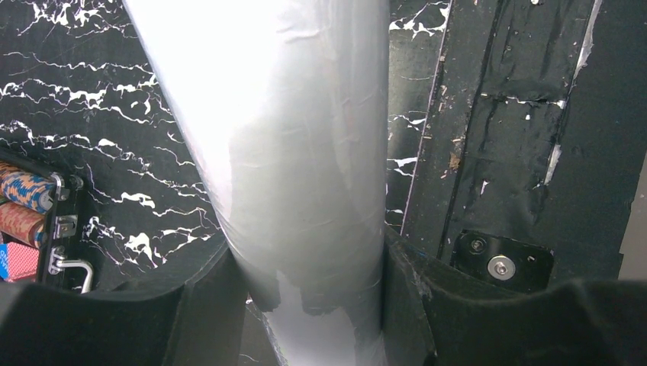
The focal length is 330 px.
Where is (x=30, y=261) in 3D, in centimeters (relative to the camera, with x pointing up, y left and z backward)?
(-9.4, 35.9, -40.9)

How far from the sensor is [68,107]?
0.419 m

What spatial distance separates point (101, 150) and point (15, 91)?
18.0cm

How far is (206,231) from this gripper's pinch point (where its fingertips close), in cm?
24.4

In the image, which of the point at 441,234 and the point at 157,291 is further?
the point at 441,234

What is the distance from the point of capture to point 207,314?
9.3cm

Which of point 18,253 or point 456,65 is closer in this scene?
point 456,65

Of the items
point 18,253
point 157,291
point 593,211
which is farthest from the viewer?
point 18,253

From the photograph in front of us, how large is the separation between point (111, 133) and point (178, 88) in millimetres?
393

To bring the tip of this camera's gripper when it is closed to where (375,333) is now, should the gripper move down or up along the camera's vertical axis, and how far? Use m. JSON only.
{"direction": "down", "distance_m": 0.039}

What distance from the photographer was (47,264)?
1.277 feet

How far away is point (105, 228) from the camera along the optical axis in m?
0.408

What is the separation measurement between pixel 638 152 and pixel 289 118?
0.947 ft

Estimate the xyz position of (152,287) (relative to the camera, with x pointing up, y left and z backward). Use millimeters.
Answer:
(-22, 37, -73)

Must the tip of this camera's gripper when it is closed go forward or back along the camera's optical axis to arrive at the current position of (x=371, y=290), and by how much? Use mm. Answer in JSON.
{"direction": "back", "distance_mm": 38}

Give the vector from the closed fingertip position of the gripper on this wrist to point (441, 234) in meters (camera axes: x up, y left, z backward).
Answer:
(-0.024, -0.110, -0.138)

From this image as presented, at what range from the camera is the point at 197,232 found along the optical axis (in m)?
0.364

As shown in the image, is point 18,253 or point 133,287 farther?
point 18,253

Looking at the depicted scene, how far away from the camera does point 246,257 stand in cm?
10.1

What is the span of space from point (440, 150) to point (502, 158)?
0.049 m

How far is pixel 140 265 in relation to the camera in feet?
1.288

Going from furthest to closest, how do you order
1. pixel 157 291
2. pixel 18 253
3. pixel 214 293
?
pixel 18 253
pixel 214 293
pixel 157 291

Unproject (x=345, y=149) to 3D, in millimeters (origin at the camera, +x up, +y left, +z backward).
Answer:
(9, -7, -80)

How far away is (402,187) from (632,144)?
165 mm

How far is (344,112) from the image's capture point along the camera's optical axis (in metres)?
0.075

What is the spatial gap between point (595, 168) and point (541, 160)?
35 millimetres

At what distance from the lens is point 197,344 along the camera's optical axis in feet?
0.283
